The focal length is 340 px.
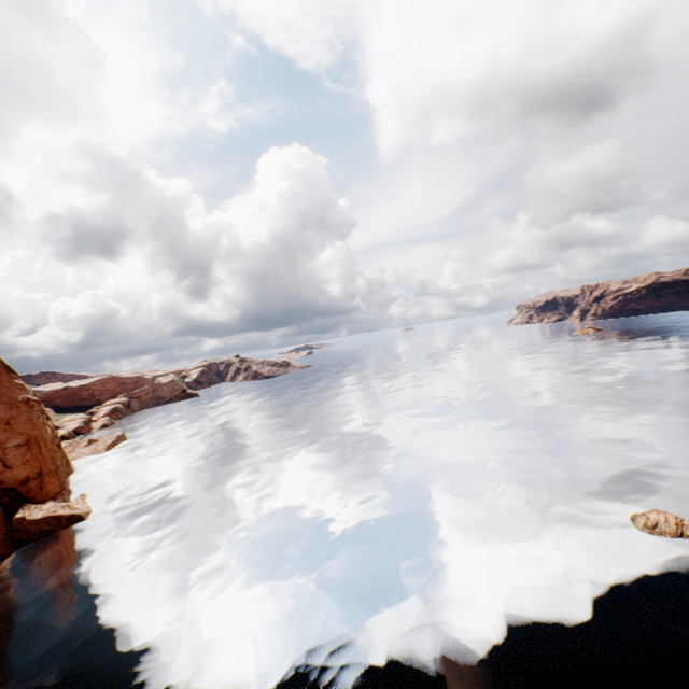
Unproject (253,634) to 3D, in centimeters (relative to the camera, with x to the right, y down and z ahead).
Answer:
(-466, 1486, 1764)

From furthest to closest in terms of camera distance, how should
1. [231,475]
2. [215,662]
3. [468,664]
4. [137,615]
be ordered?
[231,475], [137,615], [215,662], [468,664]

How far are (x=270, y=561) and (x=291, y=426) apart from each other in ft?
111

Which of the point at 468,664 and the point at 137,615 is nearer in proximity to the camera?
the point at 468,664

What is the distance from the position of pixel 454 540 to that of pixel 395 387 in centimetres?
5342

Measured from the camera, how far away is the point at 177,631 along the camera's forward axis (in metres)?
18.6

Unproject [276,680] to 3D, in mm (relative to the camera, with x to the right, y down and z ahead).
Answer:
(-2987, 14702, 15055)

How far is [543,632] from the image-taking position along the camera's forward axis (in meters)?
15.2

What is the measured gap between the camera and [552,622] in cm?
1557

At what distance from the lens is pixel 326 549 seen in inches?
925

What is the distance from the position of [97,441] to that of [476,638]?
71.8 meters

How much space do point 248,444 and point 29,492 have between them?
2468cm

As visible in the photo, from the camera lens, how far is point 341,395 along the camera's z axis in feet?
249

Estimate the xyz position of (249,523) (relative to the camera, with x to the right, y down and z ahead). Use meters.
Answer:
(-7.89, 14.84, 28.52)

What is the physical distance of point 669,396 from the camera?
41375mm

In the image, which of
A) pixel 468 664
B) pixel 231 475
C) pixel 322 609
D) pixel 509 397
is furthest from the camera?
pixel 509 397

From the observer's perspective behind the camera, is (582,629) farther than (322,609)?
No

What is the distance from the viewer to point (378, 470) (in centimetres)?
3444

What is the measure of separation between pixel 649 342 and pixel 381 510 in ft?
270

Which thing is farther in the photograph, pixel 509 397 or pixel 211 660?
pixel 509 397

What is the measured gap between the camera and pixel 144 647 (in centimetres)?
1795

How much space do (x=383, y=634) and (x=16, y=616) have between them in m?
23.9

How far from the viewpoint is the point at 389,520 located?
25656 millimetres
